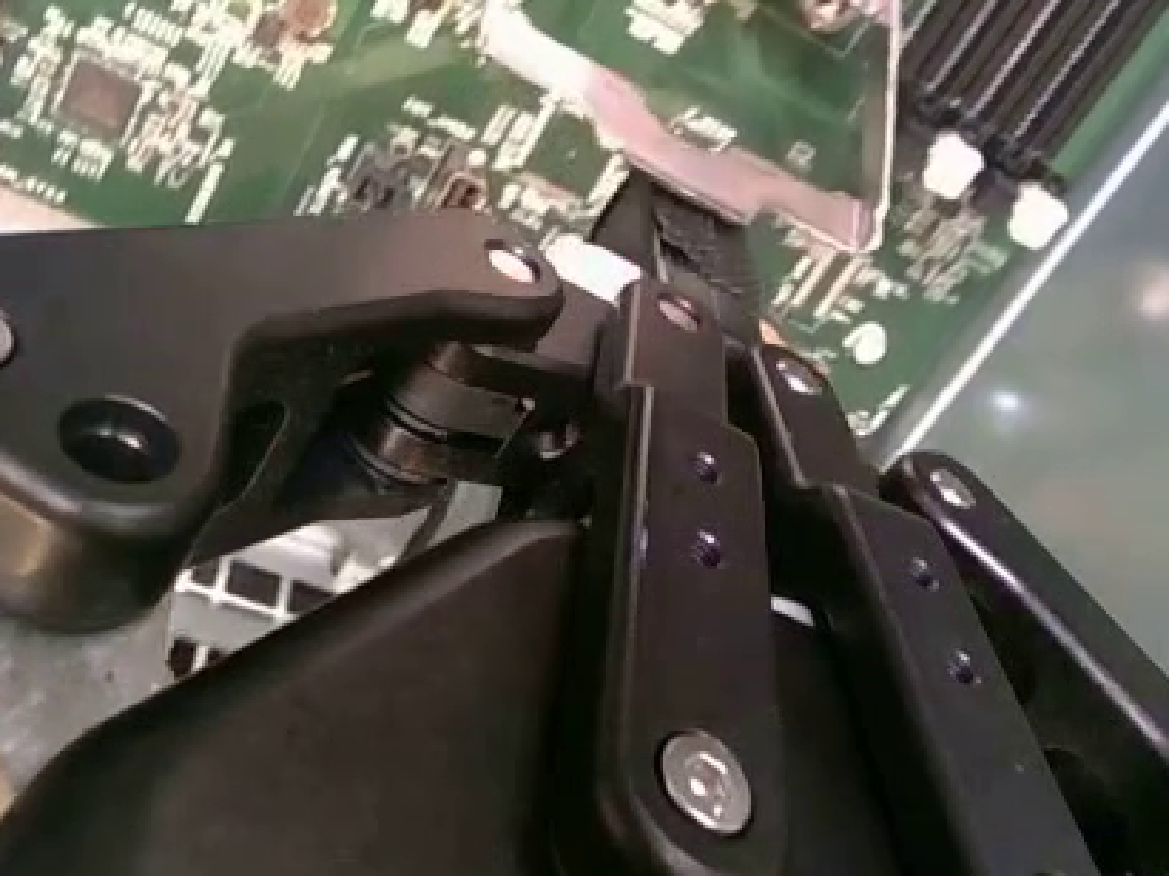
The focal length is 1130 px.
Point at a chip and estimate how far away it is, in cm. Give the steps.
Position in the image: (100, 98)
Edge pixels: (66, 85), (131, 113)
Apparent size = sqrt((131 - 66)**2 + (113 - 85)**2) = 71 px
True size ~ 1.1 cm
Depth = focal length * true size / apparent size = 1130 * 1.1 / 71 = 17.5 cm
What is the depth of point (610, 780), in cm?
6.1
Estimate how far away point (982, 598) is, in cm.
10.9
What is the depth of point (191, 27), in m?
0.182
